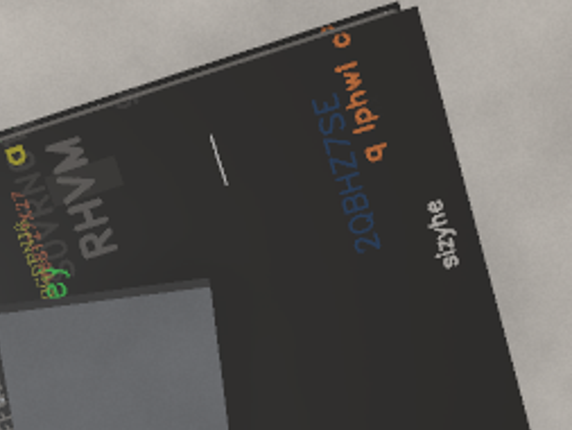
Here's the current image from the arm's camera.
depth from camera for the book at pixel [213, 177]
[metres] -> About 0.250 m
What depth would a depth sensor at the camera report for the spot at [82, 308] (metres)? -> About 0.247 m
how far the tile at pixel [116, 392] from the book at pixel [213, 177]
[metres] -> About 0.059 m
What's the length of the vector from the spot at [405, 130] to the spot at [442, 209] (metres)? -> About 0.022 m
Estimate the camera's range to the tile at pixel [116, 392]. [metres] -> About 0.254 m
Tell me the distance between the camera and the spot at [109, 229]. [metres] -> About 0.250 m
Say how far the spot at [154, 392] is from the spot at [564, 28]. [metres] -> About 0.139 m
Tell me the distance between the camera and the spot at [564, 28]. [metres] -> About 0.272 m
